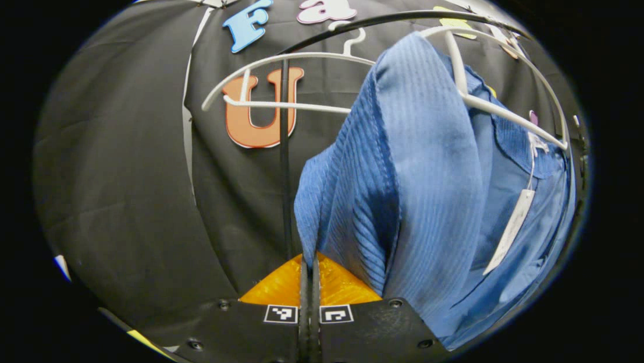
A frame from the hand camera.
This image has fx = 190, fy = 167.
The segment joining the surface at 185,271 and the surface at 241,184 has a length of 540 mm.
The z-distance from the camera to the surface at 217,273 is 670 mm.
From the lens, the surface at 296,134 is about 514 mm away.
